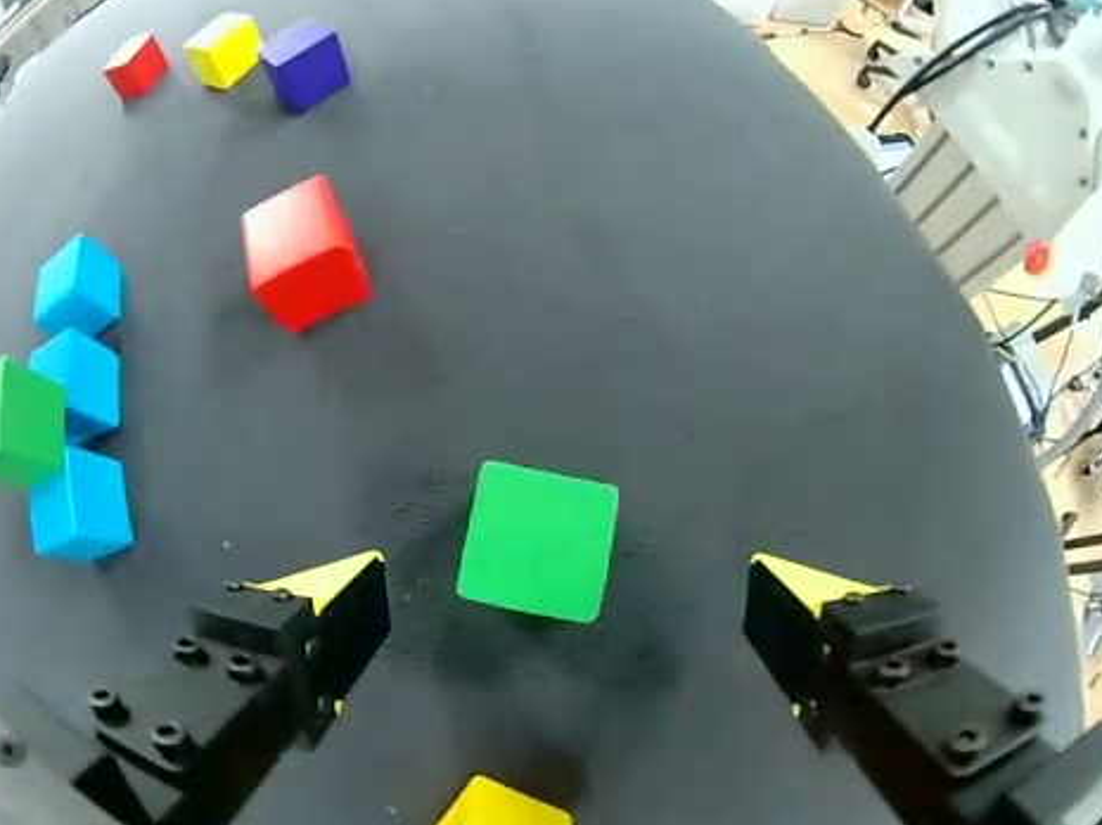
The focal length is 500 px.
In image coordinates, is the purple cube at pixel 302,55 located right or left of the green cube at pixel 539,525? left
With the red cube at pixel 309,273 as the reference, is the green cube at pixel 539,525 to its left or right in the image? right
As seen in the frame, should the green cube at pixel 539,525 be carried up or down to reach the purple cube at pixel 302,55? up
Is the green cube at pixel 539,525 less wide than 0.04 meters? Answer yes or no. yes
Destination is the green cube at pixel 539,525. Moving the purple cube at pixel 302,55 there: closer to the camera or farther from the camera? closer
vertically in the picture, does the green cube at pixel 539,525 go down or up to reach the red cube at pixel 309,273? up
